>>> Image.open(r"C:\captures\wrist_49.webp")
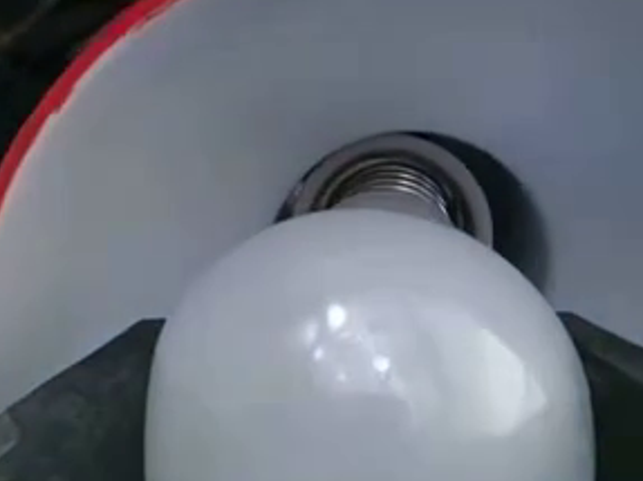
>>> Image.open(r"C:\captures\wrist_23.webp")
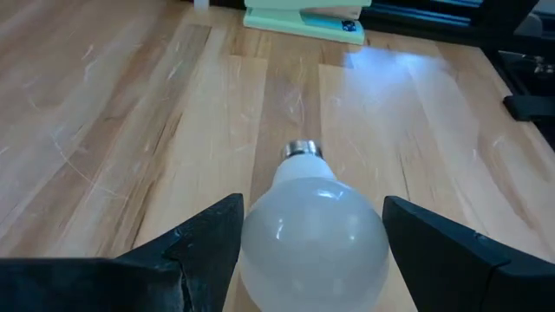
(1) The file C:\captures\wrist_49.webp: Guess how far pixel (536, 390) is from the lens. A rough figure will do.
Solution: 83mm
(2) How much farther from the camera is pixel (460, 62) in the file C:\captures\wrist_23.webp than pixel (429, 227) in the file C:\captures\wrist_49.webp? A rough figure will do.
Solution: 193mm
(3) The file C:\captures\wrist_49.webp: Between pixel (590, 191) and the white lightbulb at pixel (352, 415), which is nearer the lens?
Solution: the white lightbulb at pixel (352, 415)
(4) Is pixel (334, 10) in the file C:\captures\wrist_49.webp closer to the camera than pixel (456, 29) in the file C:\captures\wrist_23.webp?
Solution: yes
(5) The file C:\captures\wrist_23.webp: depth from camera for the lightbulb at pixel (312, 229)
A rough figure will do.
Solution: 90mm
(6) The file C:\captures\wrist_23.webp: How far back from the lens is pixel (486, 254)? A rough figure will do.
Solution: 62mm
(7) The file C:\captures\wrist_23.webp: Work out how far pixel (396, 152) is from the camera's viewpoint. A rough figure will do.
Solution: 196mm
